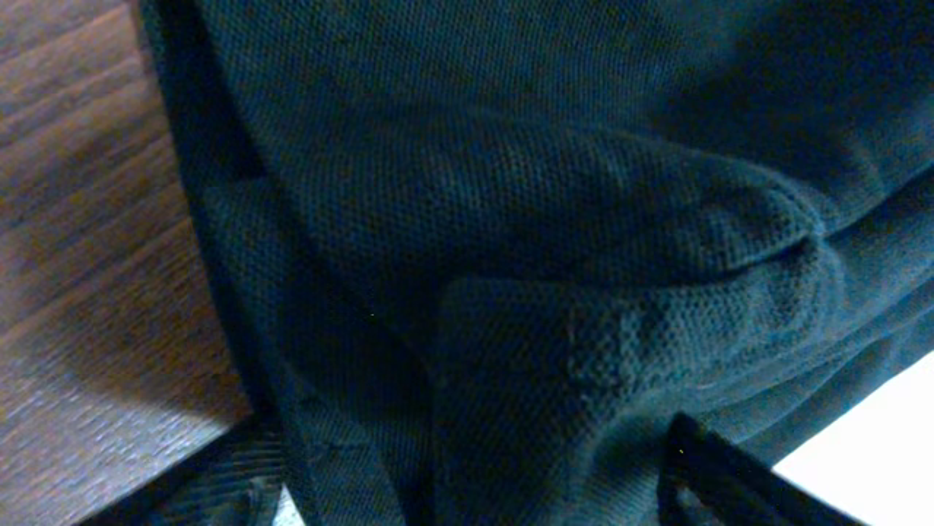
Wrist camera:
Query: The distance from the gripper fingertips to the black garment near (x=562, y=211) is what? Give it in cm. Digits only.
Result: 4.9
